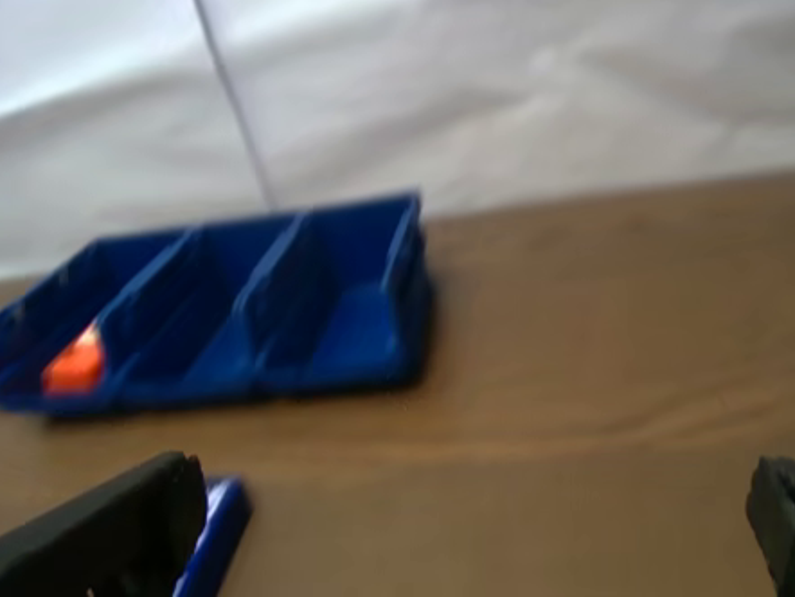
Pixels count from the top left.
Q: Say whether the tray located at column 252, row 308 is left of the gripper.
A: yep
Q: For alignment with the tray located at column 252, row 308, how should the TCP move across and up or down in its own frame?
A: left 15.2 centimeters; down 12.1 centimeters
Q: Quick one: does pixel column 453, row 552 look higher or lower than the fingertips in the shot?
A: lower
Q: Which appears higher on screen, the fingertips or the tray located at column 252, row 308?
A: the tray located at column 252, row 308
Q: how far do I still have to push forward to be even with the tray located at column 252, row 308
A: 24.7 centimeters
